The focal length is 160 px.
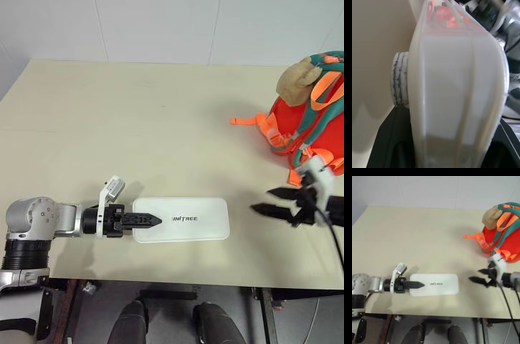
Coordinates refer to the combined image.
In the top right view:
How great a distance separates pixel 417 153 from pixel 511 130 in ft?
0.14

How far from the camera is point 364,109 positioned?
0.297ft

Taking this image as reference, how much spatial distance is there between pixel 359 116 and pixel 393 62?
0.04 metres

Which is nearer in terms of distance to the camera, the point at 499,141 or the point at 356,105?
the point at 499,141

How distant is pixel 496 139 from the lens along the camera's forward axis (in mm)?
62

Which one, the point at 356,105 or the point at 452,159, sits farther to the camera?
the point at 356,105

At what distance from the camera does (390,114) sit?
78mm

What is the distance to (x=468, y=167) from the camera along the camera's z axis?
6.2cm

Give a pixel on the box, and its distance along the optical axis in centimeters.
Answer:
(458, 85), 5.6 centimeters

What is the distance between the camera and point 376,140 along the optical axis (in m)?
0.06

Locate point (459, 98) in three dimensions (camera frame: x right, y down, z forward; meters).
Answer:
(0.008, 0.005, 0.057)

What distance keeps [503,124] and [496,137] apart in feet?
0.03

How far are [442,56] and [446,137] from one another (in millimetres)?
30

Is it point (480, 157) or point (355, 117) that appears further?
point (355, 117)

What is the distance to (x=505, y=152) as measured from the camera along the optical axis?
6.1cm

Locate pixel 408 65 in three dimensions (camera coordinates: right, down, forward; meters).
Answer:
(-0.011, -0.007, 0.062)

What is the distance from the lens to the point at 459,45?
0.06 metres

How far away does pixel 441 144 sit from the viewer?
0.189 feet
